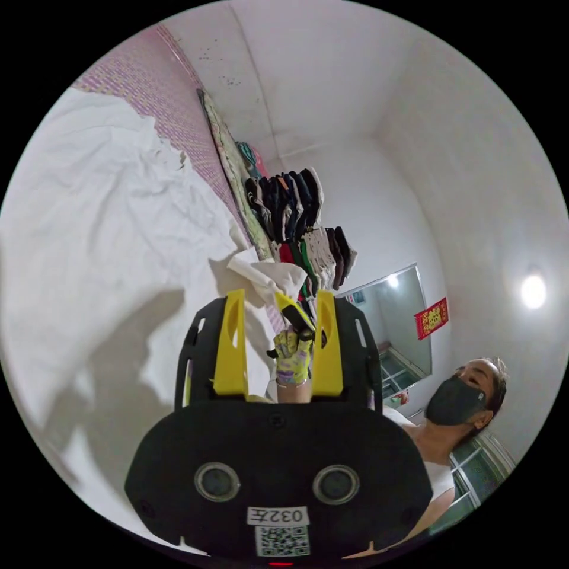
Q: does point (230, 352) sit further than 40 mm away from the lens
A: yep
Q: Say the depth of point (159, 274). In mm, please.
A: Approximately 165 mm.
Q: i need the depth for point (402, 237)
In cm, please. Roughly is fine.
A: Roughly 181 cm from the viewpoint.
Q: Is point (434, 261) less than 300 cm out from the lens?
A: yep
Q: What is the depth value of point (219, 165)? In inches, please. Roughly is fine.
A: That's 27 in.
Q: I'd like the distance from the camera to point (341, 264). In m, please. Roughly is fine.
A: It's roughly 0.87 m from the lens.
